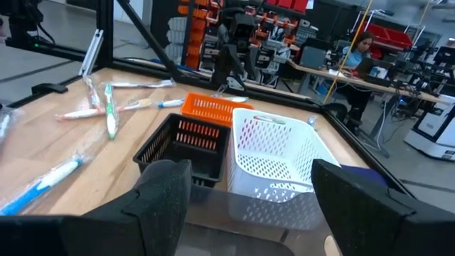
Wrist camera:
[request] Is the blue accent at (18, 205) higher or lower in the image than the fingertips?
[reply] In the image, the blue accent at (18, 205) appears lower than the fingertips.
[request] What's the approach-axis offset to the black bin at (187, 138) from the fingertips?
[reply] I'd say 29.1 centimetres.
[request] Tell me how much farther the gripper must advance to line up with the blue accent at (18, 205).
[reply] Around 10.1 centimetres forward.
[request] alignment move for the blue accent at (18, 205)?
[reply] Move 23.5 centimetres left and 10.5 centimetres down to align with the blue accent at (18, 205).
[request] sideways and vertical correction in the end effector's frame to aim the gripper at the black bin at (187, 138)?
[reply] Aligning the claw with the black bin at (187, 138) in gripper coordinates takes 8.7 centimetres left and 10.8 centimetres down.
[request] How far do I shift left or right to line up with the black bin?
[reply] Close to 8.7 centimetres left.
